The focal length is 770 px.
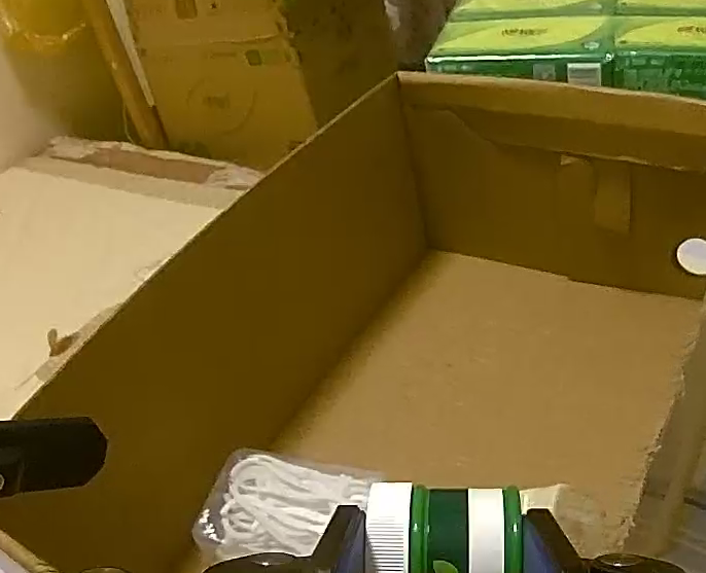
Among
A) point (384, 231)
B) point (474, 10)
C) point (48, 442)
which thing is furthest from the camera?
point (474, 10)

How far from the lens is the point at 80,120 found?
1657 mm

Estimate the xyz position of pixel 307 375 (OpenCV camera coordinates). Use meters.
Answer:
(-0.025, 0.049, 0.422)

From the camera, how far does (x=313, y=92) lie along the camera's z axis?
122.0 cm

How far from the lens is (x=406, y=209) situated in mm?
479

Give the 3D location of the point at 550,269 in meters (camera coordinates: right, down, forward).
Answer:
(0.120, -0.011, 0.461)

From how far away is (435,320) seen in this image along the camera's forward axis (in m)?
0.456

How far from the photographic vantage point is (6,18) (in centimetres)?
142.9

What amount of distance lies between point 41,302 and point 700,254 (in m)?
1.005

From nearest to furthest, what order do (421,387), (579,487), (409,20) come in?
1. (579,487)
2. (421,387)
3. (409,20)

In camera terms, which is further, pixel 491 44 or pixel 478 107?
pixel 491 44

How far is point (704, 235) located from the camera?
1.273 ft

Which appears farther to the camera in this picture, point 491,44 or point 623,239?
point 491,44

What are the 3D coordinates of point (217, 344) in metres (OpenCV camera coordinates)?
(-0.064, 0.026, 0.358)

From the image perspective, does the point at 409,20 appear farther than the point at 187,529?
Yes

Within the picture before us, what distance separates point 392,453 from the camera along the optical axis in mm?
383

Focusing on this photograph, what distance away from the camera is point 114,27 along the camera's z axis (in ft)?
4.425

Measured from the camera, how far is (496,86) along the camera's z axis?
1.328ft

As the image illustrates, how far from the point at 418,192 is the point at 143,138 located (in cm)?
113.7

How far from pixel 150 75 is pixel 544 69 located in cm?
104.9

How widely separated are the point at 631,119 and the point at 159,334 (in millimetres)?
252

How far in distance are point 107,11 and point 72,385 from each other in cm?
124.2

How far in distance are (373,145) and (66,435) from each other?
290mm
